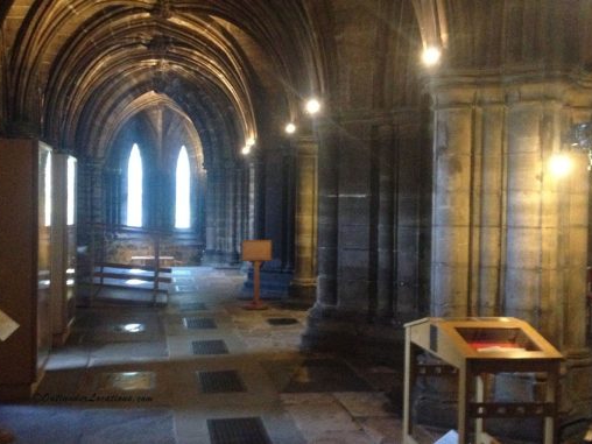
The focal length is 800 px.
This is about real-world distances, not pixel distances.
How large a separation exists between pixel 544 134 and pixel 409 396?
304 cm

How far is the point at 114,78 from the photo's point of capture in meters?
28.7

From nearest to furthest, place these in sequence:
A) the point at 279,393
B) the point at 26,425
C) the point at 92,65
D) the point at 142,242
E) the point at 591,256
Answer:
the point at 26,425
the point at 279,393
the point at 591,256
the point at 92,65
the point at 142,242

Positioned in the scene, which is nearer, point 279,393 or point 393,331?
point 279,393

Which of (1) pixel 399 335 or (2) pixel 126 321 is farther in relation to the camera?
(2) pixel 126 321

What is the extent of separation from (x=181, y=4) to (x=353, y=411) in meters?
13.1

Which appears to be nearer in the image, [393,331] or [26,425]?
[26,425]

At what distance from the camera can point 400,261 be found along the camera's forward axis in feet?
33.7

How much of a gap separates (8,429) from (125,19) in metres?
15.3

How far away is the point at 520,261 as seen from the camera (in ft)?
22.9

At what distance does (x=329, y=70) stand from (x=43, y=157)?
15.0 ft

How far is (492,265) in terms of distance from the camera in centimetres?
716

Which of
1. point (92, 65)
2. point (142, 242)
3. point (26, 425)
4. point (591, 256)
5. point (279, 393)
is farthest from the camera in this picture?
point (142, 242)

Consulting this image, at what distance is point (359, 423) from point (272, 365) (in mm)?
2796

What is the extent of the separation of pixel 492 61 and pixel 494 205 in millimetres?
1286

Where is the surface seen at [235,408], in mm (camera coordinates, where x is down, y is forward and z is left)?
(1836, 7867, 591)

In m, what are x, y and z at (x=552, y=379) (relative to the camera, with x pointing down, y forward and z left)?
(0.82, 4.19, -1.34)

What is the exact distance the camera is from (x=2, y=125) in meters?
15.7

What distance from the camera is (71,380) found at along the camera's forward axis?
8.91 meters

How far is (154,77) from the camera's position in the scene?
95.1 ft

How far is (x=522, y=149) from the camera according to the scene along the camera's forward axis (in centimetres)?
694

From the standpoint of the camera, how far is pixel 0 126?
51.3 feet

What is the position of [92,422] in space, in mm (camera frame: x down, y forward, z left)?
(1824, 7251, 1850)
